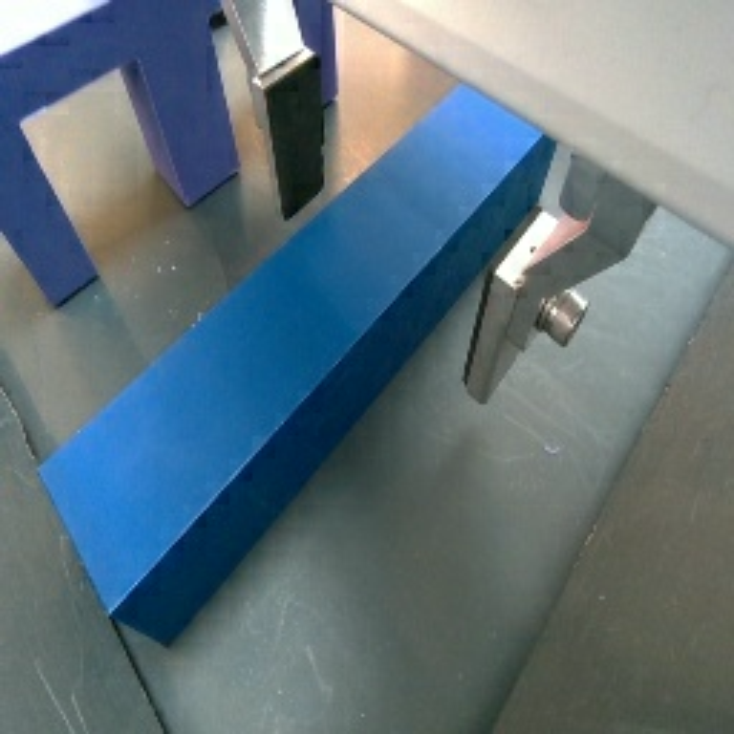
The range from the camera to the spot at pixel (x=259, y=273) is 13.7 centimeters.
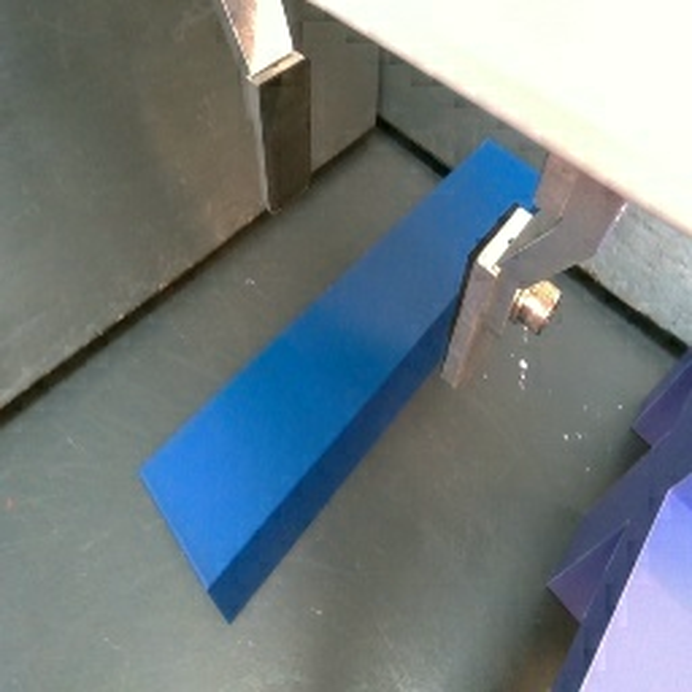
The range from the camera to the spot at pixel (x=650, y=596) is 8.9 centimeters.
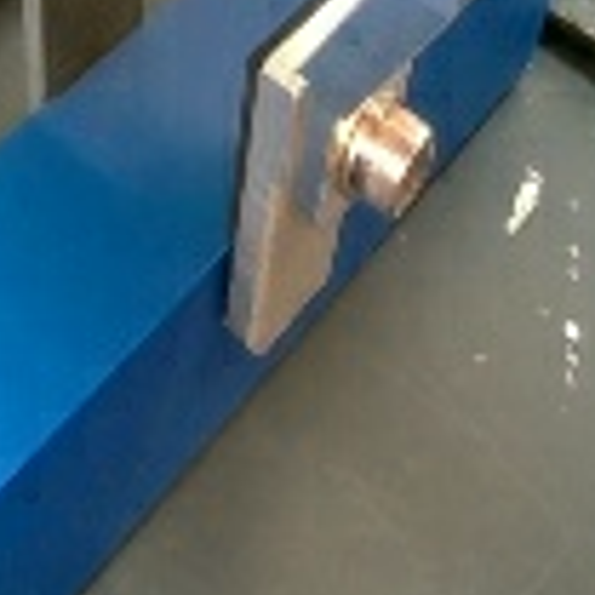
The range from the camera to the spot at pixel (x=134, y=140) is 16.2 centimeters.
